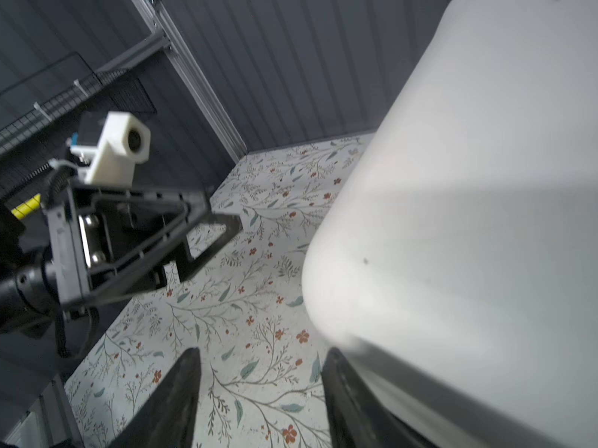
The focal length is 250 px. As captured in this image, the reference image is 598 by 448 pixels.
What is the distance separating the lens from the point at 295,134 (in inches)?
28.72

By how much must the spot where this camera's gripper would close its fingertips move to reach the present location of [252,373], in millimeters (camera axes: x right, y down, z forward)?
(-48, 135, 234)

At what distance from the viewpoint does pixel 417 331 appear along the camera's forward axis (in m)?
0.097

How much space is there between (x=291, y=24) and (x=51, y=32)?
495 mm

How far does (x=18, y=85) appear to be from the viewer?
1.322ft

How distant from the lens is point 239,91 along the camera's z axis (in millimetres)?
694

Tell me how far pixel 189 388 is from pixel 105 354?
0.566 meters

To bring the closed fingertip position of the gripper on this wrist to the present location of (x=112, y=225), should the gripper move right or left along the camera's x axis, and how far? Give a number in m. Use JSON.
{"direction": "left", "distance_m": 0.097}

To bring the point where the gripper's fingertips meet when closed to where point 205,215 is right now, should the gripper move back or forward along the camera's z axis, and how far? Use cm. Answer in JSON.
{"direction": "forward", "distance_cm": 5.1}

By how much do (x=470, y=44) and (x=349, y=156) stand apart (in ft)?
1.270

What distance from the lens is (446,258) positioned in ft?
0.330

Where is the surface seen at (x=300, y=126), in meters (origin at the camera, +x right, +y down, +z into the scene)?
(-0.001, -0.255, 0.703)

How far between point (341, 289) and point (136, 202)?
0.124 meters

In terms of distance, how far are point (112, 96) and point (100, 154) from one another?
50.9cm

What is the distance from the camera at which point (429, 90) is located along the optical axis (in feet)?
0.530

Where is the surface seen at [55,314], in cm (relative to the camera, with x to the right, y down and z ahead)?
(-18.7, 6.6, 16.9)

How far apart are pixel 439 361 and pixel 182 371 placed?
0.278 feet

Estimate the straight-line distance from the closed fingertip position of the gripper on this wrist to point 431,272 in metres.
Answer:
0.070

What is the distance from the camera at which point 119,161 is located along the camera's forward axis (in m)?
0.189

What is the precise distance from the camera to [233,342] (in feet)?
1.213

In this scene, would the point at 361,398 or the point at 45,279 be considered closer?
the point at 361,398

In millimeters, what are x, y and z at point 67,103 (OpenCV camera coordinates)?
(-482, -236, 455)

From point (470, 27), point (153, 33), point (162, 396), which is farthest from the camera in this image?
point (153, 33)

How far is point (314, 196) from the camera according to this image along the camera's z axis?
517 mm

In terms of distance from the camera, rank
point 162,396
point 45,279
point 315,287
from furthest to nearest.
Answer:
point 45,279 > point 315,287 > point 162,396

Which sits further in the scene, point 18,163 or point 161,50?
point 161,50

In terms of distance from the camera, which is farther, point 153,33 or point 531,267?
point 153,33
